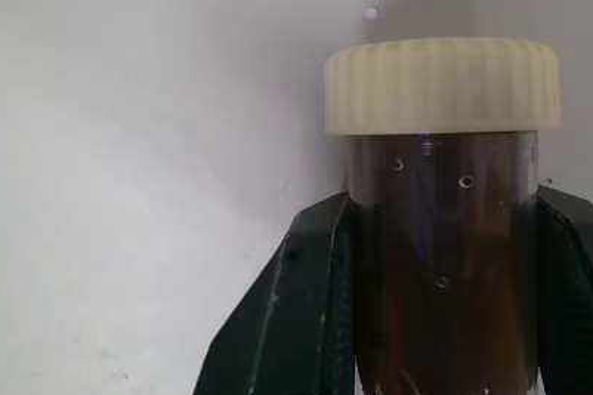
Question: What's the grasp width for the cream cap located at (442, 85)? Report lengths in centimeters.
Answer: About 1.2 cm, judging by the image.

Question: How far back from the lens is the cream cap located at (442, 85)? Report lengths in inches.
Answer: It's 3.0 in away.

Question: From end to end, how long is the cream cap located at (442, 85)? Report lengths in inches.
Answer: It's 1.3 in long.

